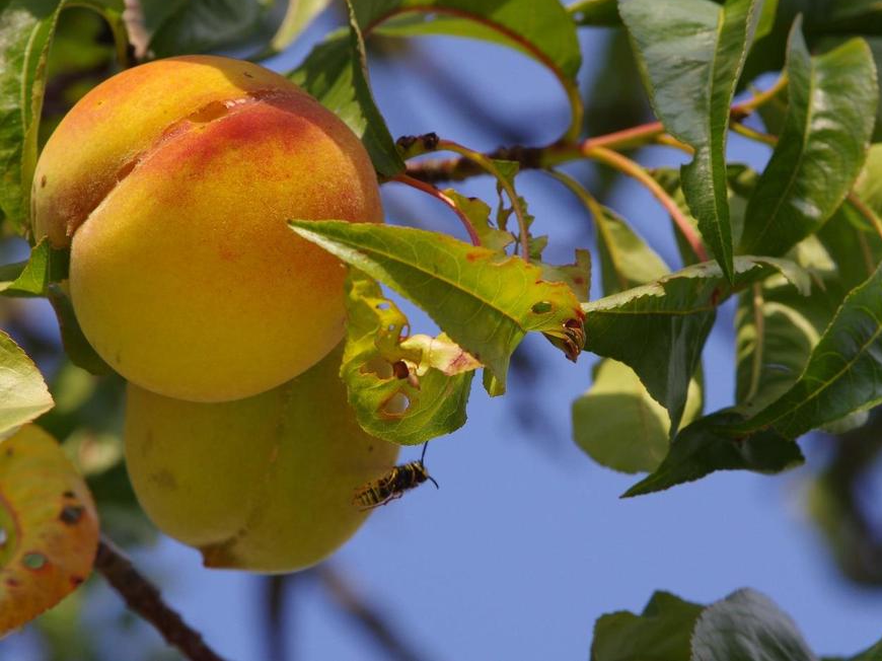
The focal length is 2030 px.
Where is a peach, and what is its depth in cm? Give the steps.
Position in the image: (204, 225)
Endpoints: (163, 60), (244, 396)
Size in pixels = sqrt((244 - 163)**2 + (396 - 60)**2) = 346 px
Actual size ~ 6.1 cm
Depth = focal length * actual size / size in pixels = 2030 * 6.1 / 346 = 35.8 cm
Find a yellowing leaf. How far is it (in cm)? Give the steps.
Position in the image: (460, 287)
Endpoints: (292, 221), (582, 344)
Size in pixels = sqrt((582 - 292)**2 + (344 - 221)**2) = 315 px
Actual size ~ 5.3 cm
Depth = focal length * actual size / size in pixels = 2030 * 5.3 / 315 = 34.2 cm
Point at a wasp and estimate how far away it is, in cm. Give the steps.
Position in the image: (392, 484)
Endpoints: (354, 504), (425, 467)
Size in pixels = sqrt((425 - 354)**2 + (504 - 467)**2) = 80 px
Actual size ~ 1.5 cm
Depth = focal length * actual size / size in pixels = 2030 * 1.5 / 80 = 38.1 cm
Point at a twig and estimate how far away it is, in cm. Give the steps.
Position in the image: (579, 147)
Endpoints: (408, 175), (785, 85)
Size in pixels = sqrt((785 - 408)**2 + (175 - 85)**2) = 388 px
Actual size ~ 8.7 cm
Depth = focal length * actual size / size in pixels = 2030 * 8.7 / 388 = 45.5 cm
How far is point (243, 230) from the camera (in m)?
0.350
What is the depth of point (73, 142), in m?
0.367
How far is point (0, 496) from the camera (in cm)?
40.3
